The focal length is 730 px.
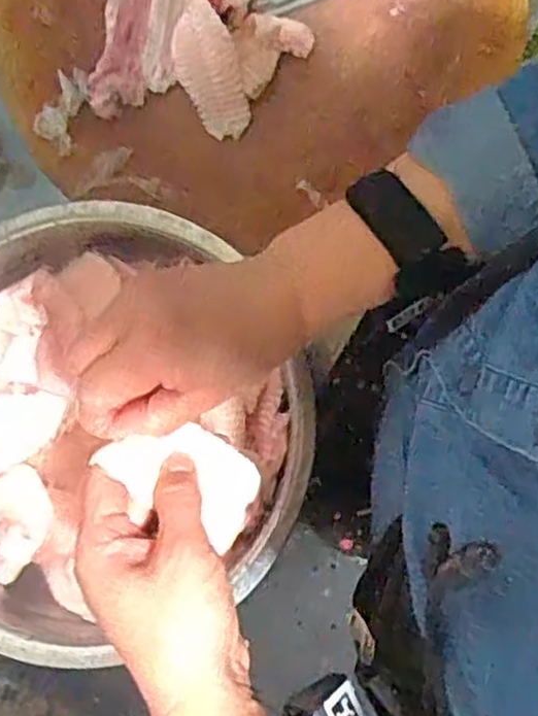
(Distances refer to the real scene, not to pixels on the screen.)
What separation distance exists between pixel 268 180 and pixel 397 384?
8.54 inches

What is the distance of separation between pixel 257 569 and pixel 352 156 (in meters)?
0.307

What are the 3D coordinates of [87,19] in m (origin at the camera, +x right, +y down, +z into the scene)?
(-0.142, -0.266, 0.581)

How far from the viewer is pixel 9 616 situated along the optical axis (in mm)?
494

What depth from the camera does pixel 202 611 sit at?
329mm

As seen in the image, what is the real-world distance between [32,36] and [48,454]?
0.329 m

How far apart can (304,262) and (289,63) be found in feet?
0.879

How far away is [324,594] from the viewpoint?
1.308 m

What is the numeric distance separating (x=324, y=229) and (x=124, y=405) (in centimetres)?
13.0

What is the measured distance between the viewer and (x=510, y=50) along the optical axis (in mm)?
554

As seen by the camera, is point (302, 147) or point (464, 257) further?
point (302, 147)

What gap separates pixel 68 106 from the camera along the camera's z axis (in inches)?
22.44

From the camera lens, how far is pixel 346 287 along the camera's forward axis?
0.355 m

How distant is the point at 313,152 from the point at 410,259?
0.695 ft

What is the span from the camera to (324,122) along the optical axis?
21.80 inches

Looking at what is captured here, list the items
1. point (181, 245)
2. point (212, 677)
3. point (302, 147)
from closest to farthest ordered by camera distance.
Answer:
point (212, 677) → point (181, 245) → point (302, 147)

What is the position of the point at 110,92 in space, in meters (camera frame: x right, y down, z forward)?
(-0.119, -0.202, 0.562)

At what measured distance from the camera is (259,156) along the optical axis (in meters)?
0.556

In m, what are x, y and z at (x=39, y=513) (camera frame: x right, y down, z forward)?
(-0.153, 0.104, 0.508)

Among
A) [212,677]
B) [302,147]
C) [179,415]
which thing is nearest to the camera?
[212,677]

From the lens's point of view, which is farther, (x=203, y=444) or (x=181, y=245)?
(x=181, y=245)

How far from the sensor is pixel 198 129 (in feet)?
1.840

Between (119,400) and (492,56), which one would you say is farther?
(492,56)
